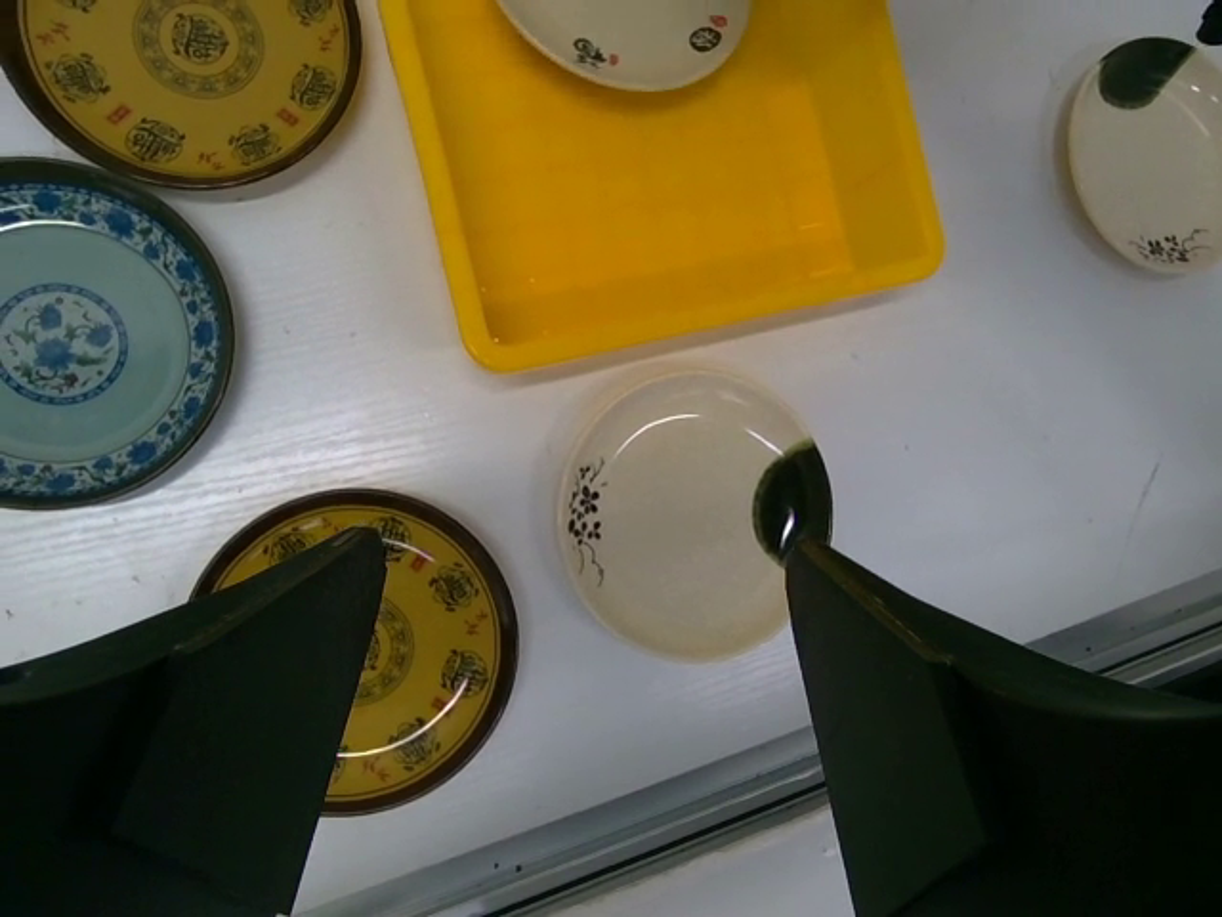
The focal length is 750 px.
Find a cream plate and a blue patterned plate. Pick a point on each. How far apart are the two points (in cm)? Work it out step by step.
Cream plate: at (646, 46), depth ≈ 39.9 cm
Blue patterned plate: at (117, 316), depth ≈ 33.8 cm
Gap across the image ≈ 29.0 cm
Depth gap = 39.9 - 33.8 = 6.1 cm
Straight-line distance = √(gap across the image² + depth gap²) = √(29.0² + 6.1²) = 29.6 cm
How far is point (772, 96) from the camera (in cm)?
42.2
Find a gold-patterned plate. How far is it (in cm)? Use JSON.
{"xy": [430, 702], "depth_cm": 36.8}
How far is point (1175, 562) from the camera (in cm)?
49.0
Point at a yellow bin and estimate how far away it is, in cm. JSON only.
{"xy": [608, 218], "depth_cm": 39.8}
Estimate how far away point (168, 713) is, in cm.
8.0
